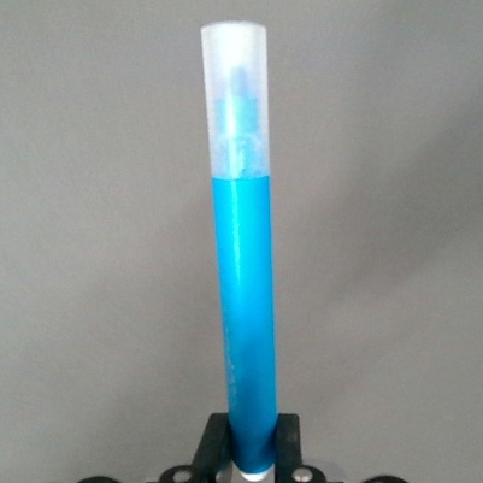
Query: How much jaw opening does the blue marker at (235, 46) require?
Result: 0.014 m.
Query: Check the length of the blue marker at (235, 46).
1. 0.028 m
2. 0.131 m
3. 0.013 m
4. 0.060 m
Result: 2. 0.131 m
